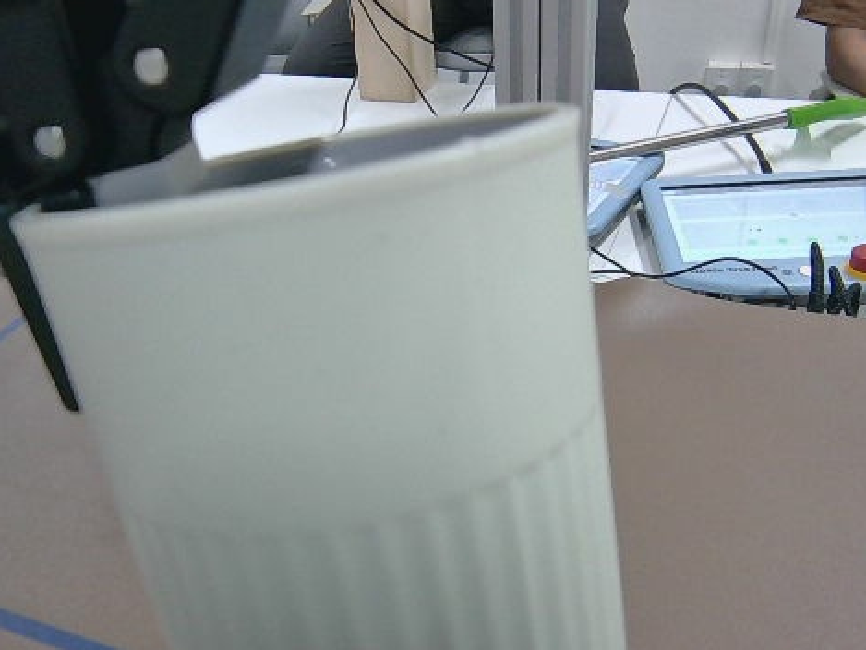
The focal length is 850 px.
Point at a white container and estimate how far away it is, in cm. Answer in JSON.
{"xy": [333, 359], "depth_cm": 11.5}
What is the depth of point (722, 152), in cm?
103.5
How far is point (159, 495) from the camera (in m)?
0.129
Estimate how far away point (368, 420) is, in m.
0.119
